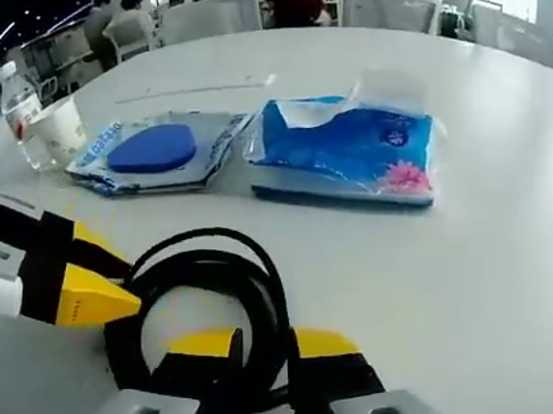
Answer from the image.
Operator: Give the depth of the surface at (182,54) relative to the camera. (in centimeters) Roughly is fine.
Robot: 71 centimetres
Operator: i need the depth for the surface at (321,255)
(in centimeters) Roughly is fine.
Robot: 17 centimetres
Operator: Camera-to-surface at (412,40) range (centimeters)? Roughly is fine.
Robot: 62 centimetres
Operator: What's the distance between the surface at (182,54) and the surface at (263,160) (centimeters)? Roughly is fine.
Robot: 71 centimetres
